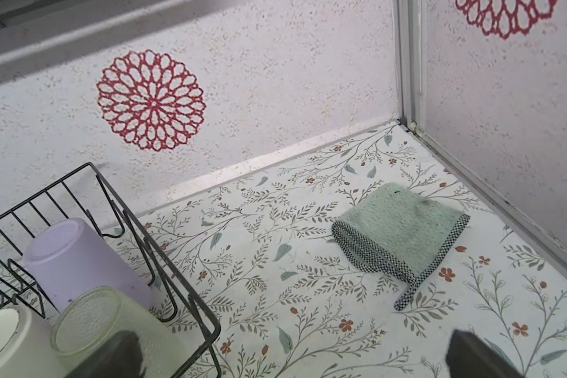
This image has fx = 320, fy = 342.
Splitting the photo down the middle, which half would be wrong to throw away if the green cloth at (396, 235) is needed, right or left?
right
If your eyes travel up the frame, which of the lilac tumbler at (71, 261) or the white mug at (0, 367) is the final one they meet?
the lilac tumbler
